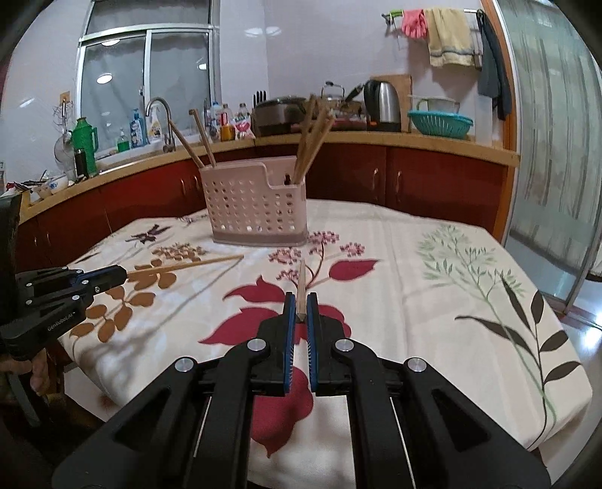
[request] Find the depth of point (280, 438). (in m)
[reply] 0.125
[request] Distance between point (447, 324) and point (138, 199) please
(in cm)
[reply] 103.7
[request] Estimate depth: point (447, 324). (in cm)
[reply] 20.9
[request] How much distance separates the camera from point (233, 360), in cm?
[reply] 6.6
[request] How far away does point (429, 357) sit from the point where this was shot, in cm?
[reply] 17.6
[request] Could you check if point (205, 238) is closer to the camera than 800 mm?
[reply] Yes
